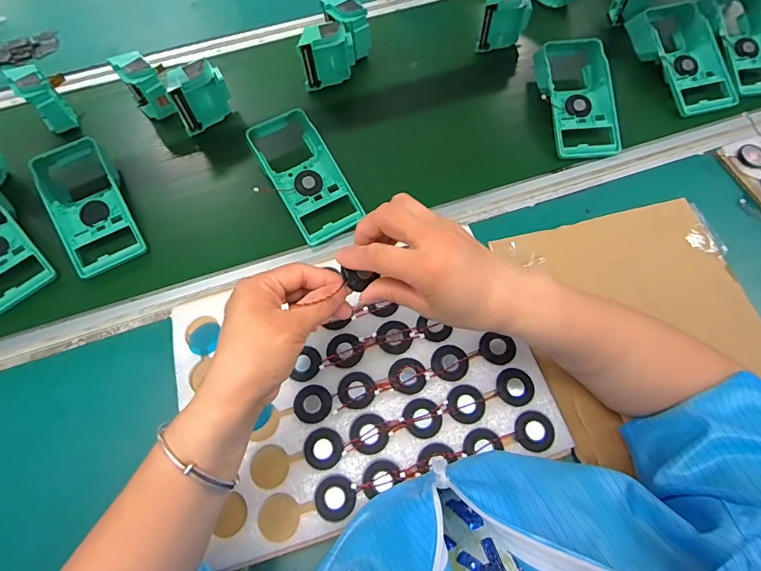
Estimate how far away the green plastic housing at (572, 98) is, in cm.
56.2
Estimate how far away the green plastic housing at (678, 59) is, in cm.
59.4
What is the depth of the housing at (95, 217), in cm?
51.5
